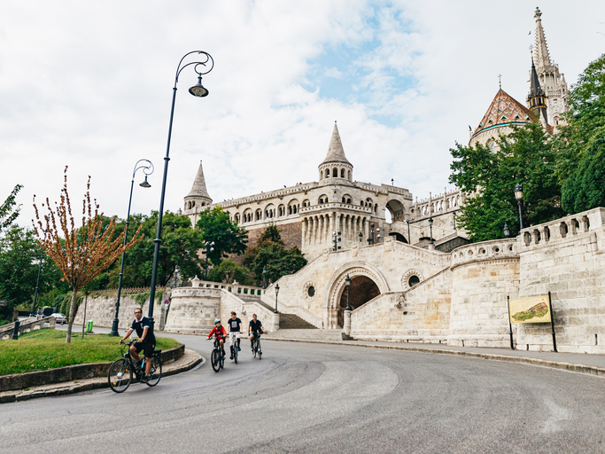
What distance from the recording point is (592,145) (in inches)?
771

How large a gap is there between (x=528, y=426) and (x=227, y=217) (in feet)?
182

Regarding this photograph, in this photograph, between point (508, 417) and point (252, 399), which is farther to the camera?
point (252, 399)

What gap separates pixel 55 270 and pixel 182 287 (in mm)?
16370

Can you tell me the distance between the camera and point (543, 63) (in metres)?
62.5

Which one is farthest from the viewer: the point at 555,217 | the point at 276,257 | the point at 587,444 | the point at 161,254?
the point at 276,257

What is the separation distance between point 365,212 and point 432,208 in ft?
34.4

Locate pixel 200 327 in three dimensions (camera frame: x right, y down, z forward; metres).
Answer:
(-8.30, 8.19, 34.68)

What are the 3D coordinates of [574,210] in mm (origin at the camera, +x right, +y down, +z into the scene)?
(12752, -766, 20511)

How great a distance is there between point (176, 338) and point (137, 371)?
17736 mm

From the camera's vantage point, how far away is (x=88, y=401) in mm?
7049

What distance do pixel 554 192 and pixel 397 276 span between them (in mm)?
11015

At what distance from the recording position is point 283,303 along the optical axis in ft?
123

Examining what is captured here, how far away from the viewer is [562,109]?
189ft

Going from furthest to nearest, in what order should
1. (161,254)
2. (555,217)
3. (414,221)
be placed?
(414,221), (161,254), (555,217)

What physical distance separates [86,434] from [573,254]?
1575 centimetres

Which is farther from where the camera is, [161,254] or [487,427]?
[161,254]

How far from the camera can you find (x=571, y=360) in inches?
448

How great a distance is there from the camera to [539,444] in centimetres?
434

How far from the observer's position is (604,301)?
13743 mm

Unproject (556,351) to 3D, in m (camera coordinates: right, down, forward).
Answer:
(8.57, 4.20, 14.73)

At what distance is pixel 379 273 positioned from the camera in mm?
31641

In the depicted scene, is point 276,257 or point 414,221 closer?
point 276,257
